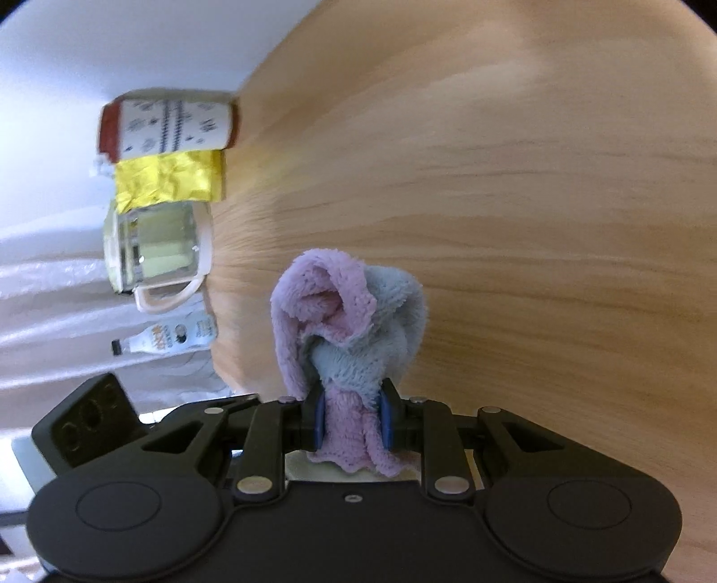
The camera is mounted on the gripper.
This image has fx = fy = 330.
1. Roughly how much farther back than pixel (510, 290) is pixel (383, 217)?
approximately 5.6 centimeters
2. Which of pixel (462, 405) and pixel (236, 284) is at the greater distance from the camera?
pixel (236, 284)
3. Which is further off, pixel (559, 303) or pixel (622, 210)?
pixel (559, 303)
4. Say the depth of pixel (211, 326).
approximately 60.1 centimeters
